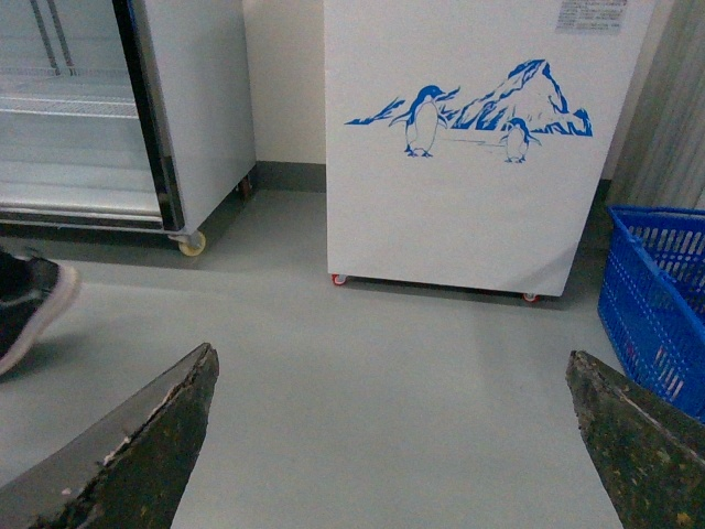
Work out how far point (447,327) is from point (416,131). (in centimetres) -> 38.2
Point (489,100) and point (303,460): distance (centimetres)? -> 64.2
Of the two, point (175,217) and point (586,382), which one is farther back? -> point (175,217)
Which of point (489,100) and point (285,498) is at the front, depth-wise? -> point (285,498)
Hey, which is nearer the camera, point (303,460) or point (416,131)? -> point (303,460)
